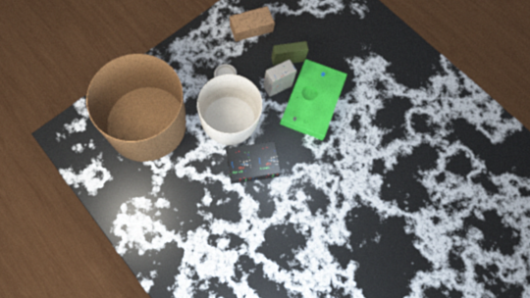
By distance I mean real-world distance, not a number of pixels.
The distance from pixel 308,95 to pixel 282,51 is 12.8 centimeters.
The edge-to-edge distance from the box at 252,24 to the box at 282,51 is 7.3 centimeters.
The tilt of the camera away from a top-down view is 18 degrees.
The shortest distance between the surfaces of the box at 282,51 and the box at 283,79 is 3.3 centimeters.
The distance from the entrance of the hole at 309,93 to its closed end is 0.9 centimeters.
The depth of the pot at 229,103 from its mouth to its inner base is 10.7 centimeters.
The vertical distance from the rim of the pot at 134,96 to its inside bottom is 16.7 centimeters.
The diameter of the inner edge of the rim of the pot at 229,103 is 14.4 centimeters.
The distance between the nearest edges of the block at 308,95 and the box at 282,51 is 0.9 centimeters.
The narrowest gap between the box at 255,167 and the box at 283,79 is 13.1 centimeters.
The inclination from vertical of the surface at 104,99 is 2 degrees.
